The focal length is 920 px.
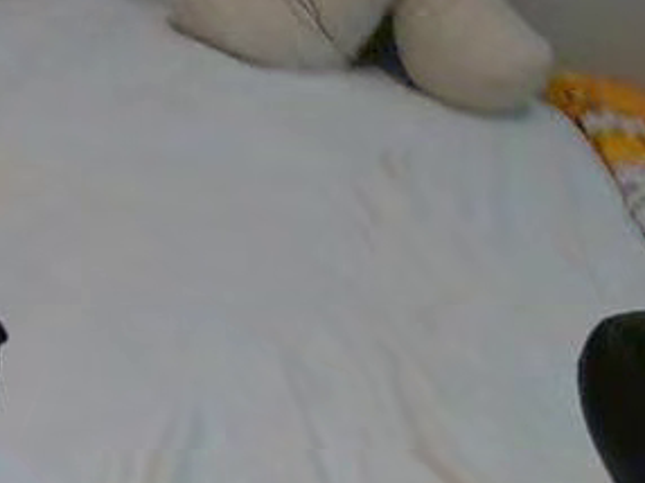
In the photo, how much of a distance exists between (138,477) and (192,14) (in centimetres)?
77.9

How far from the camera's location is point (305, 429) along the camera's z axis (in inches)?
19.57

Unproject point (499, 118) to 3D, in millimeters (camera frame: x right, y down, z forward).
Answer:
(206, -144, 1118)

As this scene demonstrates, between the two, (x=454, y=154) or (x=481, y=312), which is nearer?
(x=481, y=312)

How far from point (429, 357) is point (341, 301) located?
7.4 cm

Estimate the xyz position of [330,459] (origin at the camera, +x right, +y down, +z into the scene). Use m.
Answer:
(0.003, 0.114, 0.482)

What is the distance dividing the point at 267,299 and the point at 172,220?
111mm

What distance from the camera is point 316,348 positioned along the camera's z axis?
22.56 inches

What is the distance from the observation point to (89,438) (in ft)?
1.44

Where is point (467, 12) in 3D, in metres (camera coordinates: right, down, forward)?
(0.165, -0.265, 1.096)

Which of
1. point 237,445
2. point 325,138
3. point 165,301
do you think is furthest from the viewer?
point 325,138

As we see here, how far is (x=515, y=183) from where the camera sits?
36.63 inches

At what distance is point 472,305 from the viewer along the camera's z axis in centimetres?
68.4

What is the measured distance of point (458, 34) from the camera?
109.2 centimetres

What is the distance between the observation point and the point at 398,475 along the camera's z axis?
1.598ft

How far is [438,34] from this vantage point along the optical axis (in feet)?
3.61

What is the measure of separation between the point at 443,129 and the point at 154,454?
66.2cm

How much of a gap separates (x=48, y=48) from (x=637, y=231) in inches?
24.12

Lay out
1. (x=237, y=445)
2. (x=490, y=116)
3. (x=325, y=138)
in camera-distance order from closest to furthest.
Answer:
(x=237, y=445) < (x=325, y=138) < (x=490, y=116)

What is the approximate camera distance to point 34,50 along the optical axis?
0.92m

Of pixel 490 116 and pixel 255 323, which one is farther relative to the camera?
pixel 490 116

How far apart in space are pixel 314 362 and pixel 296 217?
202 mm

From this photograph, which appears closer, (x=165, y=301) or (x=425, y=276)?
(x=165, y=301)
